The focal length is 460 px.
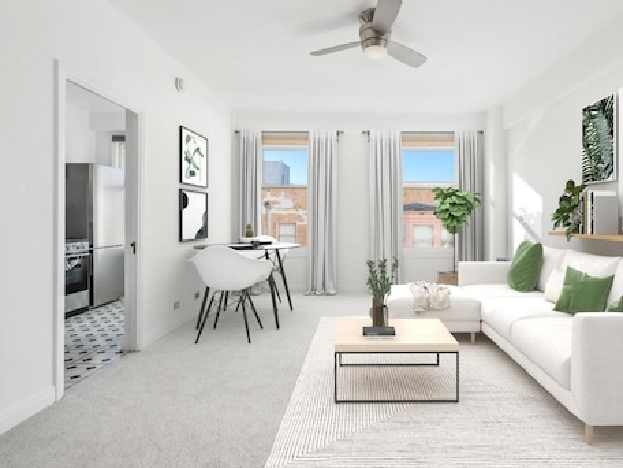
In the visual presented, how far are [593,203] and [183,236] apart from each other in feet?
12.1

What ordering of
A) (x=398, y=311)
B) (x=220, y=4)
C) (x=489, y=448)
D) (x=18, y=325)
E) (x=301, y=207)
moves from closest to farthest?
1. (x=489, y=448)
2. (x=18, y=325)
3. (x=220, y=4)
4. (x=398, y=311)
5. (x=301, y=207)

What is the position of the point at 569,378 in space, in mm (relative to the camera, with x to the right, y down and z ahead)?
(1282, 718, 2190)

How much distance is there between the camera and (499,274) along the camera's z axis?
4.45 metres

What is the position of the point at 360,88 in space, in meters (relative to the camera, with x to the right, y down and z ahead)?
(0.57, -1.69, 5.23)

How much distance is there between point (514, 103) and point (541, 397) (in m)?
3.94

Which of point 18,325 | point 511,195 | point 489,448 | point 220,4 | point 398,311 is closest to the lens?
point 489,448

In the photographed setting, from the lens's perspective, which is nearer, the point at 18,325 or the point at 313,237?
the point at 18,325

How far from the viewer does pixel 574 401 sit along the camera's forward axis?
2123mm

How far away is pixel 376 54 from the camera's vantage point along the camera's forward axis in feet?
10.8

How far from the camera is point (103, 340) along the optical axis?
4.37 m

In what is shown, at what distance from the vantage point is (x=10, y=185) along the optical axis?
2498 mm

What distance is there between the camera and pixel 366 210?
6562mm

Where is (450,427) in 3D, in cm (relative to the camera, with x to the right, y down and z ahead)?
(71, 98, 231)

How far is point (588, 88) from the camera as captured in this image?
373 cm

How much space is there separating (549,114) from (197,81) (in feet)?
12.4

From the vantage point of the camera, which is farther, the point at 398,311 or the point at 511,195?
the point at 511,195

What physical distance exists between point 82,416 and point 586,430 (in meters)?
2.58

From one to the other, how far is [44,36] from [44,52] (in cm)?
9

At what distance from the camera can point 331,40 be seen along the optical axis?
3816 mm

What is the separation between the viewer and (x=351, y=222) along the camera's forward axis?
260 inches

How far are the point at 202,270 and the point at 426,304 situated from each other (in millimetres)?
1972

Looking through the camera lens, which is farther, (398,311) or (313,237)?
(313,237)
